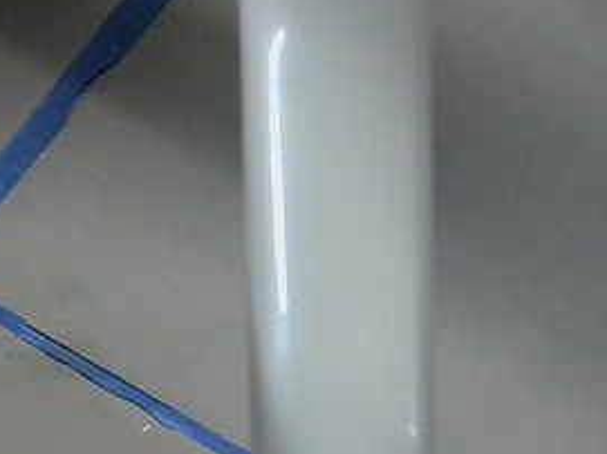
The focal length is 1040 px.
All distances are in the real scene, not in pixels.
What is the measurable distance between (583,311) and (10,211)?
6.98 inches

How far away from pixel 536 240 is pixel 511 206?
1.4 cm

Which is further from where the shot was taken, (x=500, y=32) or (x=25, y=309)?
(x=25, y=309)

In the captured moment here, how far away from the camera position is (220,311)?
339 millimetres

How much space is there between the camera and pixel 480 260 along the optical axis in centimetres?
30.8

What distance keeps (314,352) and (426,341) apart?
0.014m

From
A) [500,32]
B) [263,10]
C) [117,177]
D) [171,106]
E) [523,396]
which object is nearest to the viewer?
[263,10]

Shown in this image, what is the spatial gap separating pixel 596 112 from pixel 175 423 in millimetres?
197

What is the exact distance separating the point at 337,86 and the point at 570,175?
0.570 ft

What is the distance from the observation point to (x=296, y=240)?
0.409 feet

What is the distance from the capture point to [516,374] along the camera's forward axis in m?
0.341

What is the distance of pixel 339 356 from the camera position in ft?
0.416

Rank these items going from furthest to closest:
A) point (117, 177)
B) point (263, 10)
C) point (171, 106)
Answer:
point (117, 177) > point (171, 106) > point (263, 10)

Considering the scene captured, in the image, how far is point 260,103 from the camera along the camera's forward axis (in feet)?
0.407

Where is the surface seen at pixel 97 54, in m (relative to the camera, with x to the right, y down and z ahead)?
(-0.055, -0.046, 0.274)

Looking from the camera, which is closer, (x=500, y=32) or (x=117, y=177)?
(x=500, y=32)

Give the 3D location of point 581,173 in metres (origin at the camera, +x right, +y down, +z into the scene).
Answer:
(0.074, -0.015, 0.281)

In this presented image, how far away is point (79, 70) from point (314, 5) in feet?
0.557

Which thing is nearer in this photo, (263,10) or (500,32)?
(263,10)

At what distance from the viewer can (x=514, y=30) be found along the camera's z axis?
0.254m

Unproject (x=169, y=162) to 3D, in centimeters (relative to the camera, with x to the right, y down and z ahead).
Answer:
(-3.9, -1.9, 29.7)

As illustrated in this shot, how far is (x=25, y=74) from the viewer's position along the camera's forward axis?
0.282m

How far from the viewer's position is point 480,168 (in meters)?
0.285
